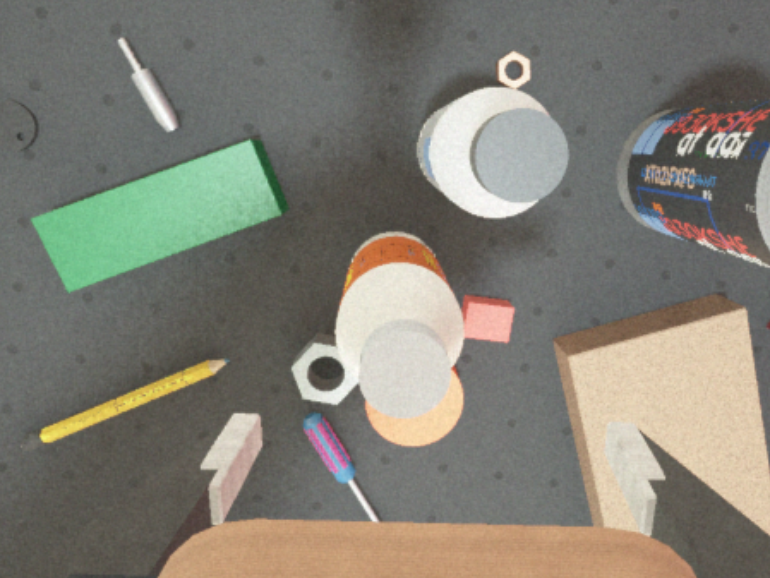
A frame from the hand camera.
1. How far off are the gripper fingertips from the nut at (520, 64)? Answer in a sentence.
The gap between the jaw tips and the nut at (520, 64) is about 22.4 centimeters.
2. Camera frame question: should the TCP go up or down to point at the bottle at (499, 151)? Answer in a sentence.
In the camera picture, the vertical way to aim at the bottle at (499, 151) is up.
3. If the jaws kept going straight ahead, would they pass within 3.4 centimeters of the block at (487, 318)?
No.
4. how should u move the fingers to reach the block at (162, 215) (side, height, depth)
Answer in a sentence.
To bring the fingertips to the block at (162, 215), the gripper must move 13.3 centimeters left, 2.0 centimeters up and 15.5 centimeters forward.
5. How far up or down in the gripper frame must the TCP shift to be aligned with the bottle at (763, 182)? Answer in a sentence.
On the wrist cam picture, the bottle at (763, 182) is away from where the fingers aim, vertically, by 4.7 centimeters up.
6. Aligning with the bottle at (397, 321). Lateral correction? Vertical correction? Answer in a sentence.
For the TCP to aim directly at the bottle at (397, 321), the required in-plane correction is 1.3 centimeters left and 0.3 centimeters up.
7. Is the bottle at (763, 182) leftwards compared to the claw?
No.
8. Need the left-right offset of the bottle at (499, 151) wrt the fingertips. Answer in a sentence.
The TCP must translate sideways to align with the bottle at (499, 151), by 2.0 centimeters right.
